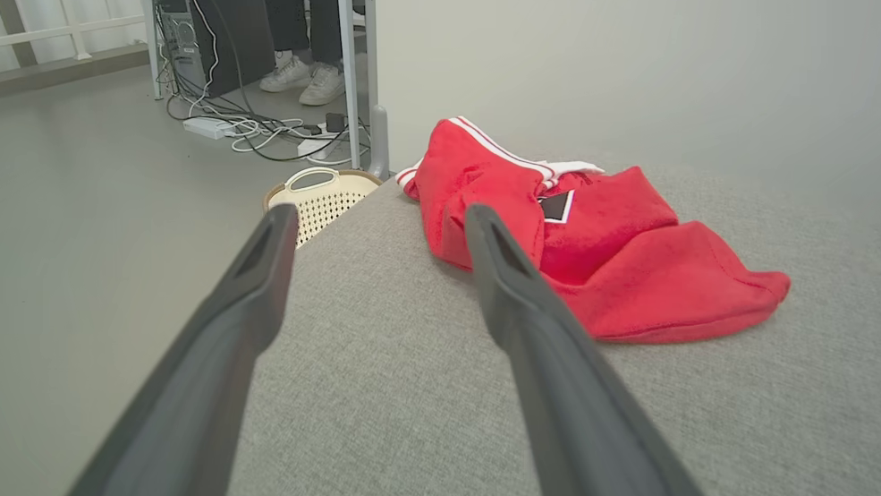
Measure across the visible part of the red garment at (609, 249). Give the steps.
Real size ≈ 24.6 cm
Endpoints: (425, 154), (754, 324)
Apparent size = √((754 − 425)² + (324 − 154)²) = 370 px
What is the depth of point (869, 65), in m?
0.534
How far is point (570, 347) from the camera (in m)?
0.068
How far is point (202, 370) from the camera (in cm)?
6.4
